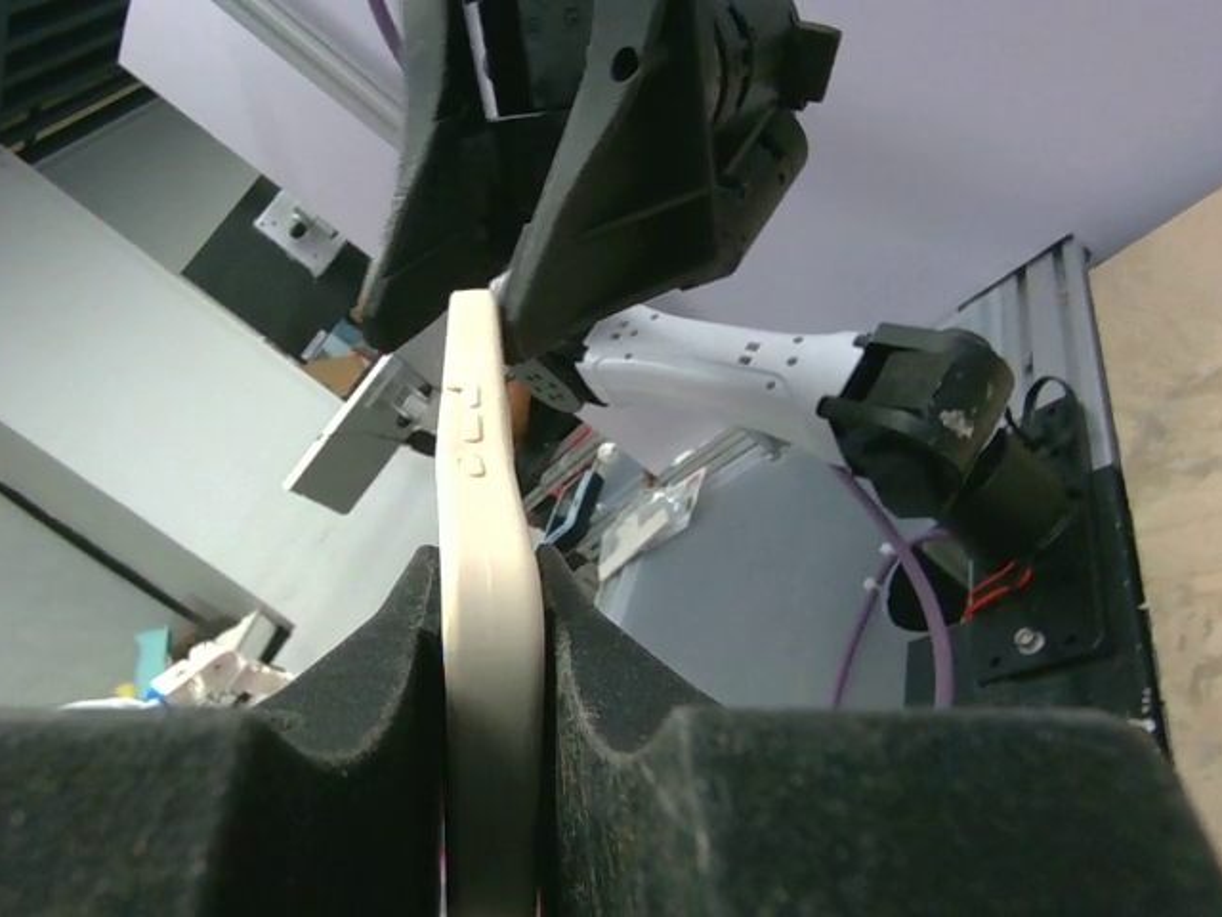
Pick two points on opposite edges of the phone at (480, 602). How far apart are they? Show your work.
Physical size ≈ 1.2 cm
Endpoints: (441, 604), (542, 601)
Size in pixels = √((542 − 441)² + (604 − 601)²) = 101 px
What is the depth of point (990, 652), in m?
0.445
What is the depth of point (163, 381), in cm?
277.1
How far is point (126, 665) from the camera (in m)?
2.614
